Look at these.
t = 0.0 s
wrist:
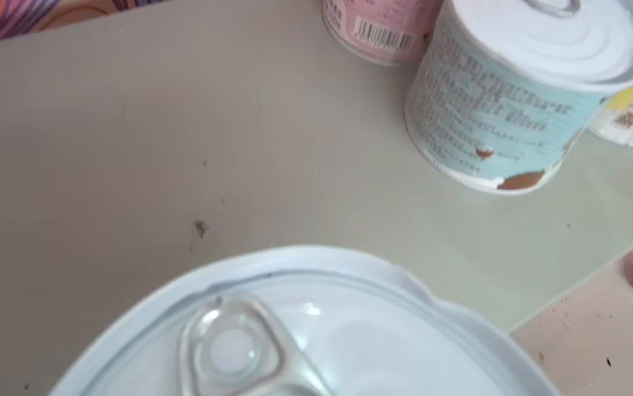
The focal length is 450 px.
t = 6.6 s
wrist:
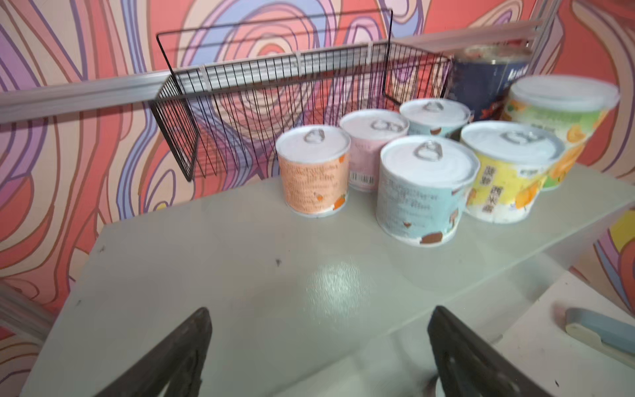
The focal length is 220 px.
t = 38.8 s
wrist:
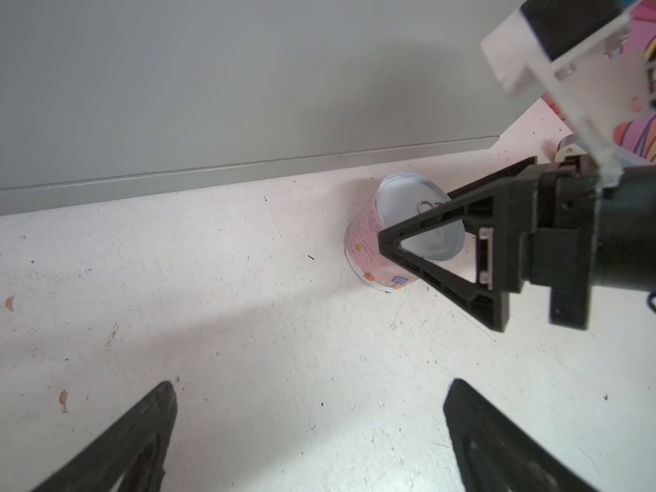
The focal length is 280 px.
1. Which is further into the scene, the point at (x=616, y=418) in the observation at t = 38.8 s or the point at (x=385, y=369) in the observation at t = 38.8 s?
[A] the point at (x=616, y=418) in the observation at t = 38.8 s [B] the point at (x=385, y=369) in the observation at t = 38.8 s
[A] the point at (x=616, y=418) in the observation at t = 38.8 s
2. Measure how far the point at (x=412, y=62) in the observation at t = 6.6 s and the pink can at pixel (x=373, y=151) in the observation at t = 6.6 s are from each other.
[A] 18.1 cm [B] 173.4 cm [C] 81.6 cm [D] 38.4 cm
[D] 38.4 cm
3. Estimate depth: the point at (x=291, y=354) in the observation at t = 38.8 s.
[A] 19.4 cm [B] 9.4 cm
[A] 19.4 cm
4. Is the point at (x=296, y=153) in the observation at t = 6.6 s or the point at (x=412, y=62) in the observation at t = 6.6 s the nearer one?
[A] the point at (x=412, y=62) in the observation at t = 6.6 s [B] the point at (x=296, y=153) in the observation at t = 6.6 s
[B] the point at (x=296, y=153) in the observation at t = 6.6 s
